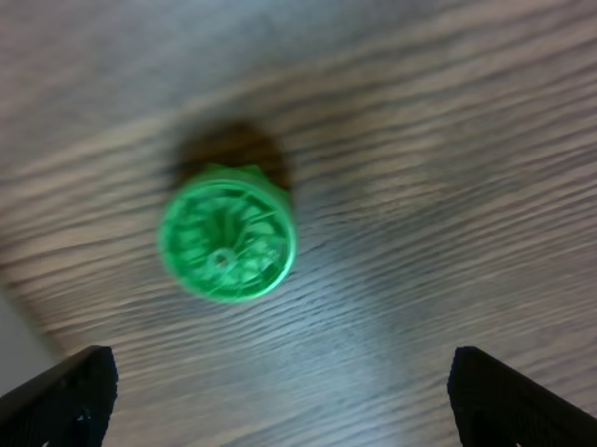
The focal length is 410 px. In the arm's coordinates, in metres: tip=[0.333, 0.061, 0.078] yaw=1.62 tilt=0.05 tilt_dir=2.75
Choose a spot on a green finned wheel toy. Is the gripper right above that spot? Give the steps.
Green finned wheel toy: at (228, 227)
Where the gripper would land: (273, 257)
Offset right in the image ≈ -0.016 m
Offset up in the image ≈ 0.012 m
Image right, in the arm's axes = (cos(yaw), sin(yaw)) = (cos(1.62), sin(1.62)) = (-0.049, 0.999)
Image up, in the arm's axes = (-sin(yaw), cos(yaw)) = (-0.999, -0.049)
Move = offset right * image right + offset up * image up = -0.016 * (-0.049, 0.999) + 0.012 * (-0.999, -0.049) = (-0.011, -0.017) m
Target = tip + move = (0.333, 0.061) + (-0.011, -0.017) = (0.322, 0.044) m
Distance to move = sqrt((-0.011)^2 + (-0.017)^2) = 0.02025 m
Lined up (within 0.02 m)? 0.02025 >= 0.02, so no
